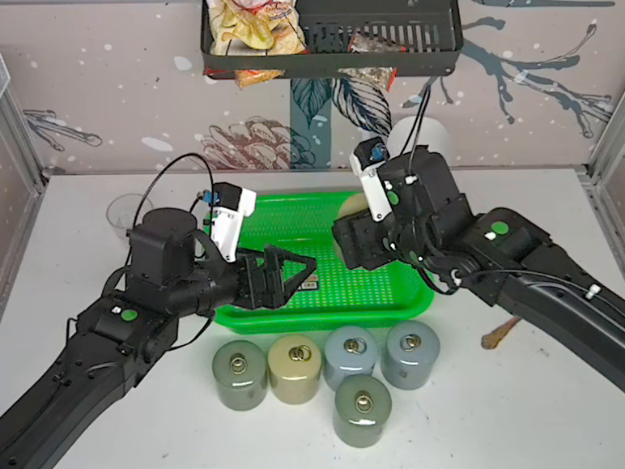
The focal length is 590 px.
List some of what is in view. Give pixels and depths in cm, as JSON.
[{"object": "dark green tea canister", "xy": [240, 367], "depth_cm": 84.8}, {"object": "snack packet in basket", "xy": [359, 43], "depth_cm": 92.5}, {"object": "Chuba cassava chips bag", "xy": [256, 8], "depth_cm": 87.5}]
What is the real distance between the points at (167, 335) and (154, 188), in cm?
15.0
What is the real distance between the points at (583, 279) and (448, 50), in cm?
53.6
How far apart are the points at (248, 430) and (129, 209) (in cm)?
46.0
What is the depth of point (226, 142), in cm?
123.1
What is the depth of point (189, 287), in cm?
64.7
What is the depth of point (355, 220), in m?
0.688
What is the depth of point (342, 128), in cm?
120.5
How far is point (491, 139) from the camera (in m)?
1.232
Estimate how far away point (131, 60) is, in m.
1.089
